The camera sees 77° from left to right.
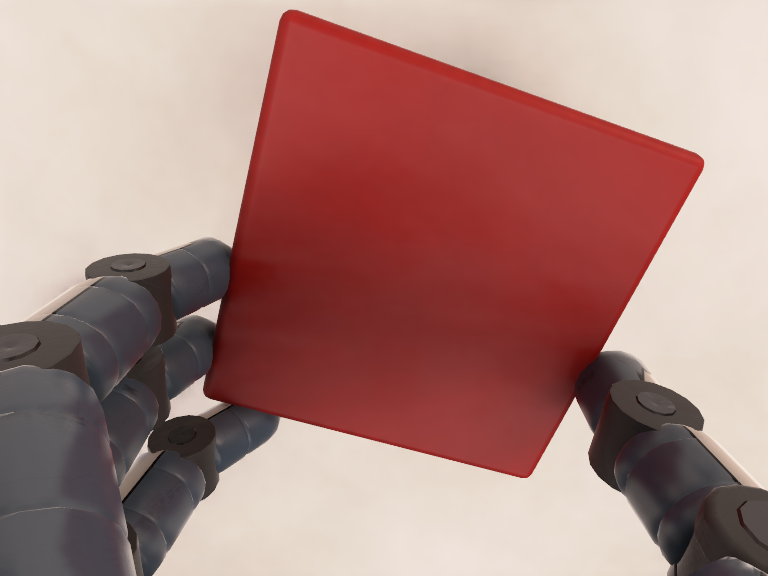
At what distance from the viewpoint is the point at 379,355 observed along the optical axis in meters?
0.126

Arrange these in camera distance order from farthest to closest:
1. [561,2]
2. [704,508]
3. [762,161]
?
[762,161] → [561,2] → [704,508]

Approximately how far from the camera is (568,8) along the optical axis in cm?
18.8

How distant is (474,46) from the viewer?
0.632 ft

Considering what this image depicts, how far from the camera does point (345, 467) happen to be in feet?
0.912

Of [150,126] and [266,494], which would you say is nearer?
[150,126]

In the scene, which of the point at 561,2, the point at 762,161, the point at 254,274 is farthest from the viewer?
the point at 762,161

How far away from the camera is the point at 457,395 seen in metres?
0.131

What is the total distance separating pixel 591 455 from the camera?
0.116 meters

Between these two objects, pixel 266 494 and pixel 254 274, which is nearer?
pixel 254 274

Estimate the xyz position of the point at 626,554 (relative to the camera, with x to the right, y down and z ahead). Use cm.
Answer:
(15.9, 17.5, 31.3)

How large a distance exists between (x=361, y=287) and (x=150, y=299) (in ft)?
0.155

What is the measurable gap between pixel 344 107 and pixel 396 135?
1.3cm

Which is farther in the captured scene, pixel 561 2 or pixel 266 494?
pixel 266 494

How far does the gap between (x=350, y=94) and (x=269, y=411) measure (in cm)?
8.6

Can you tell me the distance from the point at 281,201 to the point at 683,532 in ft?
0.338

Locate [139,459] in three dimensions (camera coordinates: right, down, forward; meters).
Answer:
(-0.058, 0.041, 0.114)

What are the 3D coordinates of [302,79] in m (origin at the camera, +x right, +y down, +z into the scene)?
(-0.017, -0.044, 0.101)

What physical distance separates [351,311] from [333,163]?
3.7cm

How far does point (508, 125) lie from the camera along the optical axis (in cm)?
10.4

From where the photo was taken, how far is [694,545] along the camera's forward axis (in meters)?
0.082

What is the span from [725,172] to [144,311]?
24.1 centimetres

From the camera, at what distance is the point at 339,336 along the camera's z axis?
124 millimetres
